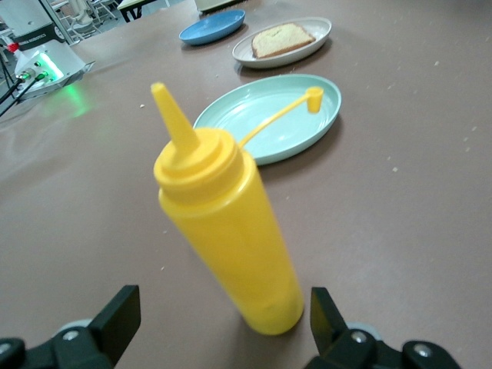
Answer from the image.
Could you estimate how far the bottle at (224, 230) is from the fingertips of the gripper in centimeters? 5.5 centimeters
